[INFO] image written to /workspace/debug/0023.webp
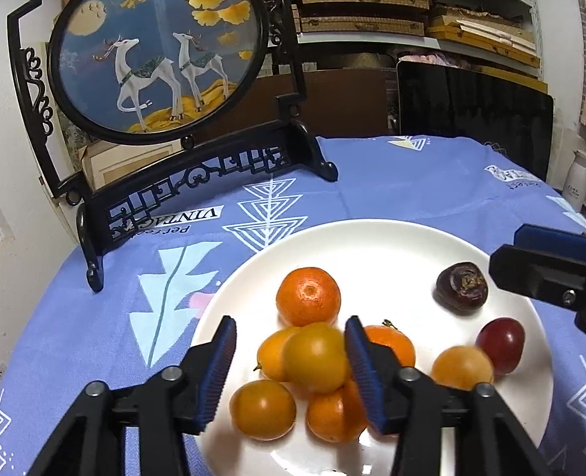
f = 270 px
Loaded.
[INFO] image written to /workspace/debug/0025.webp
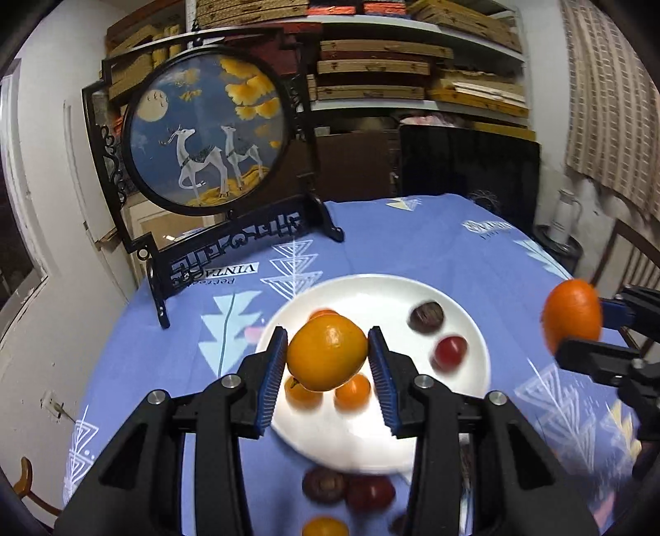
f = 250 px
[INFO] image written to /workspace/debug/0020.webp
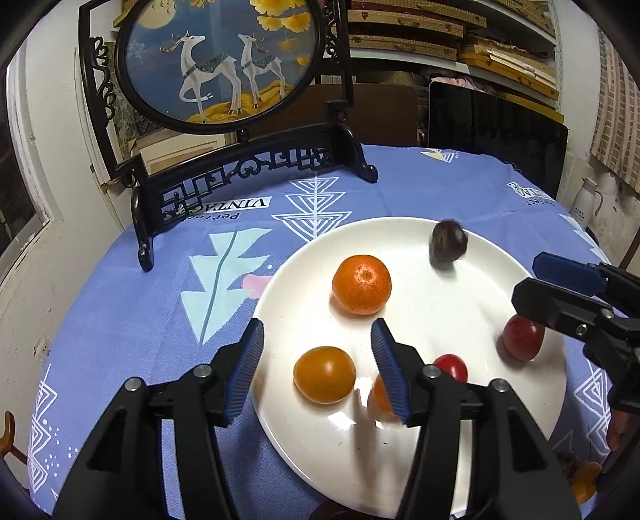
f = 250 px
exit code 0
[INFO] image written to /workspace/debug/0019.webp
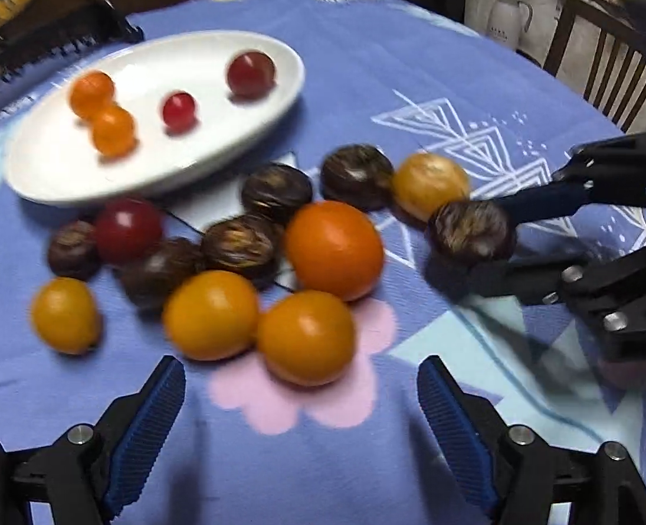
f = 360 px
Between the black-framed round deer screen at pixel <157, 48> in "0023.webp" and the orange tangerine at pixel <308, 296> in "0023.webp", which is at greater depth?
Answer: the black-framed round deer screen
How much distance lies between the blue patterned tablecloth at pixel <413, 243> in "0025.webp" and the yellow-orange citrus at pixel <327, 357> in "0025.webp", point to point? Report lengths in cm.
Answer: 42.5 cm
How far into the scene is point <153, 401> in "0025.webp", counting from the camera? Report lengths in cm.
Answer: 6.0 cm
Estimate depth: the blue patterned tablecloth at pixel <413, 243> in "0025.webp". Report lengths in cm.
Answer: 48.3 cm
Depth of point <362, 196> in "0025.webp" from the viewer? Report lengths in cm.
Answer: 121.3 cm
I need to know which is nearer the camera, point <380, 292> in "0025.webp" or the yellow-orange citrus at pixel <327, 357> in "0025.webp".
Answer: the yellow-orange citrus at pixel <327, 357> in "0025.webp"
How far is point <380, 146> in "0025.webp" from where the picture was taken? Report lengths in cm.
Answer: 109.1 cm
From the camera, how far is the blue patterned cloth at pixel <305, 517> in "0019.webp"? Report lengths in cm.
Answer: 10.9 cm
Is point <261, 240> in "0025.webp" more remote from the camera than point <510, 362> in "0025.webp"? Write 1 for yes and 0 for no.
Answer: 1
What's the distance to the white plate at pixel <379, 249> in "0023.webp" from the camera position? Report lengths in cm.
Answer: 24.1 cm
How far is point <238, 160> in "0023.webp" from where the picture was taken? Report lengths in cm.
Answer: 39.3 cm
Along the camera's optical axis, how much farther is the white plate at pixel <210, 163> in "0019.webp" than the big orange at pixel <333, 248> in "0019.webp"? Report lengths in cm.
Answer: 5.2 cm
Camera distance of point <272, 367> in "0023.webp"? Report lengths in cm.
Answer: 14.2 cm
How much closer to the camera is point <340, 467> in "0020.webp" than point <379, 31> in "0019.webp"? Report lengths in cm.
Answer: 28.2 cm
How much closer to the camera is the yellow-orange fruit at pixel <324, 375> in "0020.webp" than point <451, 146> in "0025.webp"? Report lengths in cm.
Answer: 87.9 cm
